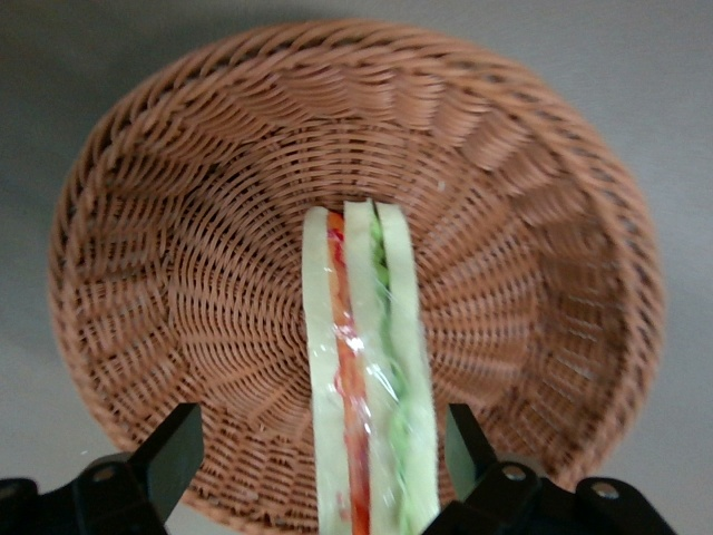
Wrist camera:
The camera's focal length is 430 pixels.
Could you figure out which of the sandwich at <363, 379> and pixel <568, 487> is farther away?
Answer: Pixel <568, 487>
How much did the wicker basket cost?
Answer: Can't tell from the photo.
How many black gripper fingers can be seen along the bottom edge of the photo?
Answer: There are two black gripper fingers.
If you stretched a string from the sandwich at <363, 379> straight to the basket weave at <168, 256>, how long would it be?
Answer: Around 0.141 metres
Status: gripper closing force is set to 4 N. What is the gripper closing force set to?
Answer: The gripper closing force is set to 4 N.
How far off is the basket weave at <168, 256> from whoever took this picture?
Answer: Around 0.244 metres
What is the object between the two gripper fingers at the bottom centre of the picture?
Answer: It is a wrapped sandwich with white bread and red and green fillings.
